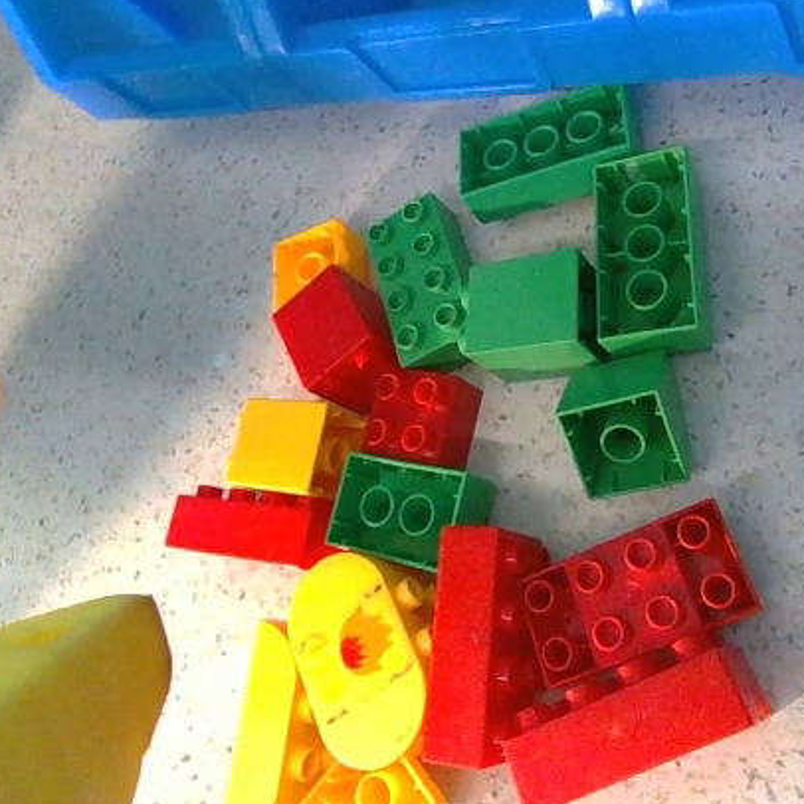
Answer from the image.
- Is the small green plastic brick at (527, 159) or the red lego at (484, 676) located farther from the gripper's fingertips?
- The small green plastic brick
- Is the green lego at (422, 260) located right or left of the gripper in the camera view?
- Left
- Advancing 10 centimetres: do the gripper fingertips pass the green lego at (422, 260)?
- No
